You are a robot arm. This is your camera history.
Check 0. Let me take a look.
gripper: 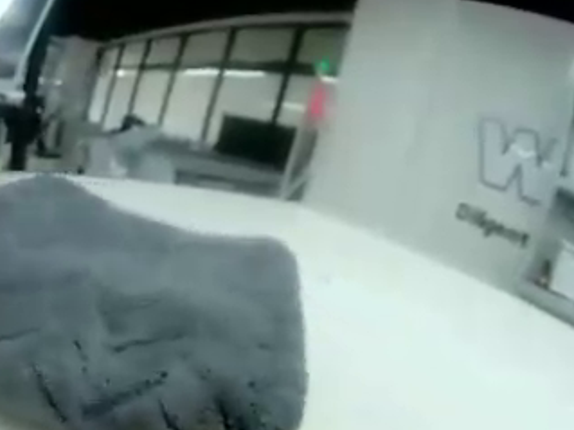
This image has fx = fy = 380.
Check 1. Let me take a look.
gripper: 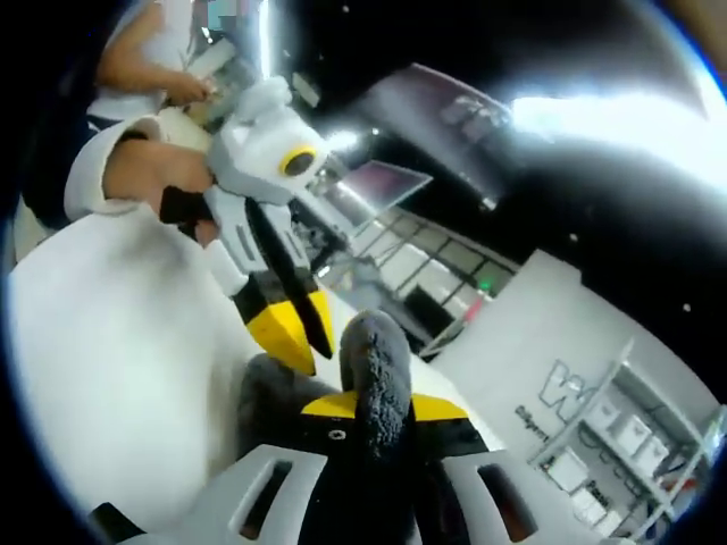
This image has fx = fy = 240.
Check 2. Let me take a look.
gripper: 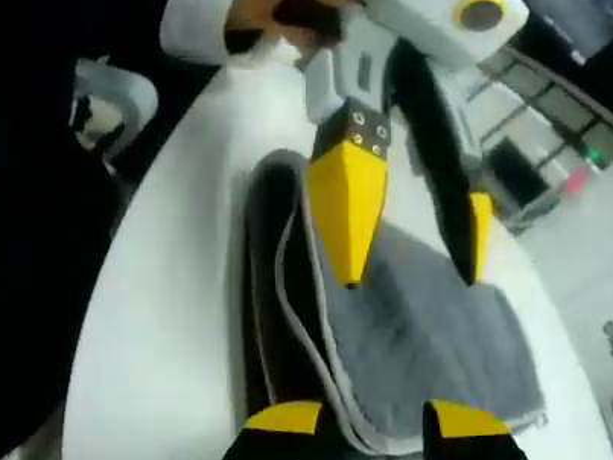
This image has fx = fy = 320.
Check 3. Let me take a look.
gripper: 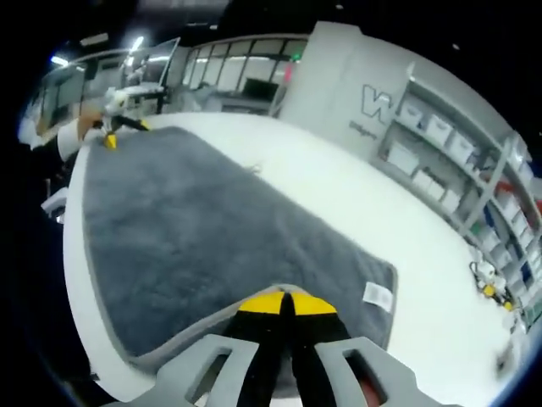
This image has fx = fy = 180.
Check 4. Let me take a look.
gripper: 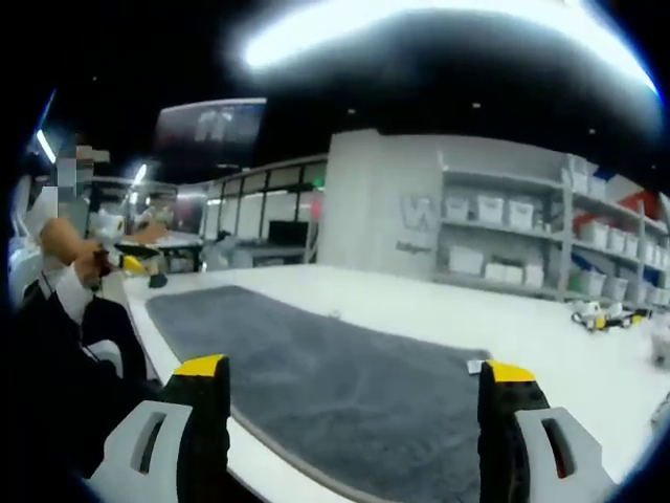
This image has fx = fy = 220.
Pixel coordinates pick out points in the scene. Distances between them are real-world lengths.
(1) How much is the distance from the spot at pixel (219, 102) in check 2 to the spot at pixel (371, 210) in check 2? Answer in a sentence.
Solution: I'd say 0.19 m.
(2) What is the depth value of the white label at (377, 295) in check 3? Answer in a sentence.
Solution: That's 0.19 m.
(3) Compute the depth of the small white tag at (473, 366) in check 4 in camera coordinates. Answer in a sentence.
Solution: The camera is 0.28 m from the small white tag at (473, 366) in check 4.
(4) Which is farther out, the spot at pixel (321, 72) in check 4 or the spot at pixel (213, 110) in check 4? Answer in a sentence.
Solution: The spot at pixel (321, 72) in check 4 is further away.
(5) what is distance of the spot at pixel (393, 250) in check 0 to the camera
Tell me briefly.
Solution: About 0.87 m from the camera.
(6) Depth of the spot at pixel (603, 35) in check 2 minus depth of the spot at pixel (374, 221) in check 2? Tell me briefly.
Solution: Looks like 0.24 m.
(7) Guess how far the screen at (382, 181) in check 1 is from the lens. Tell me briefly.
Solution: Around 0.64 m.
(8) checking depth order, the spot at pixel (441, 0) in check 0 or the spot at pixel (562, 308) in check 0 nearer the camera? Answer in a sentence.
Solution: That's the spot at pixel (562, 308) in check 0.
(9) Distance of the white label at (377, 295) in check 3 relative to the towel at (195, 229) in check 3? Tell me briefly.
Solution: Roughly 0.25 m in a straight line.
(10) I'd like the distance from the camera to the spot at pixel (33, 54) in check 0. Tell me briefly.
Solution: 0.49 m or so.
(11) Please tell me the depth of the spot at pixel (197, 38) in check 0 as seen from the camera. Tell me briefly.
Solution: Around 4.69 m.
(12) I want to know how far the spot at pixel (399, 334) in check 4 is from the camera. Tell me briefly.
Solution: Approximately 0.44 m.
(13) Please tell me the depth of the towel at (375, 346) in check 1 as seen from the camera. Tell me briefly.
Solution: Maybe 0.11 m.
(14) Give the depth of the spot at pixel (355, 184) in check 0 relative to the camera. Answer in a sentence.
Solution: The spot at pixel (355, 184) in check 0 sits about 3.02 m away.
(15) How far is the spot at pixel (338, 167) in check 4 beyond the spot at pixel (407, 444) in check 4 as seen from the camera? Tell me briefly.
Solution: Around 2.92 m, I think.
